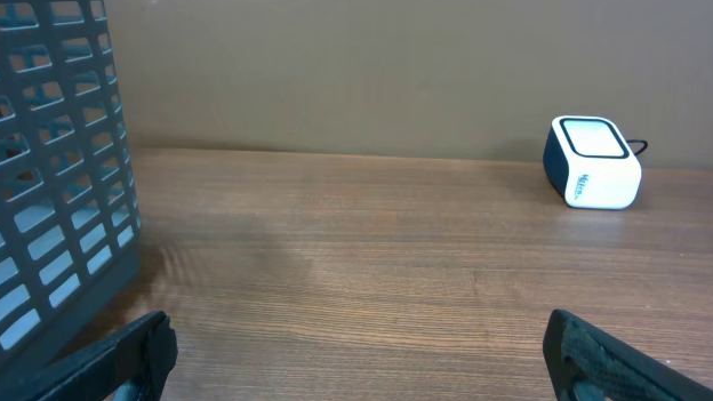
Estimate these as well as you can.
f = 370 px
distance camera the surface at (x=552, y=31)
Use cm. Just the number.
51.5
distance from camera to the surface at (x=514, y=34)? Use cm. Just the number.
52.2
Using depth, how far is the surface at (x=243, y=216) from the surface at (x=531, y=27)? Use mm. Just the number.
471
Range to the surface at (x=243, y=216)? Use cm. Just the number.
45.9
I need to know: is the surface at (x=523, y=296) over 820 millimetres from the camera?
No
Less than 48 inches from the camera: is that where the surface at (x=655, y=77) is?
Yes
